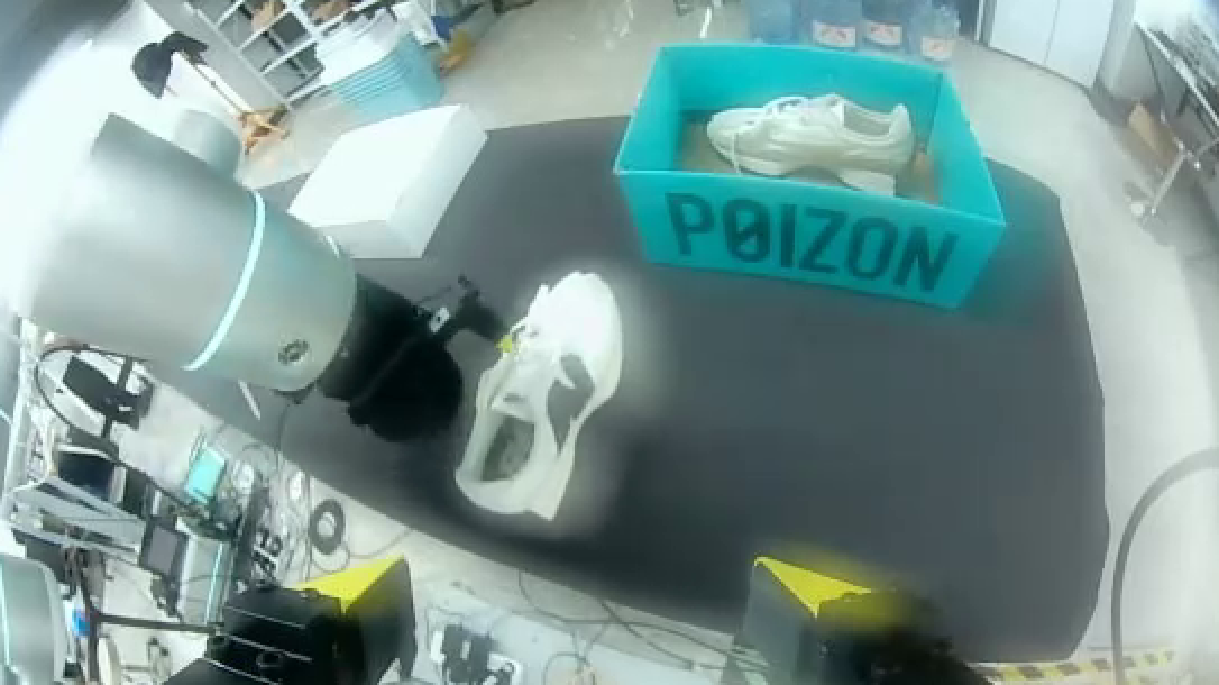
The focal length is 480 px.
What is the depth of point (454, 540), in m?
0.53
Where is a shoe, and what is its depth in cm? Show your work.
Pixel: (560, 371)
Edge pixels: (487, 508), (599, 280)
Apparent size = sqrt((599 - 487)^2 + (508 - 280)^2) = 254 px
Real size ≈ 27.8 cm
Distance = focal length * real size / apparent size = 480 * 27.8 / 254 = 52.5 cm
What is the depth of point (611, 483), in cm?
49.6
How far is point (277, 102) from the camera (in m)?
3.58
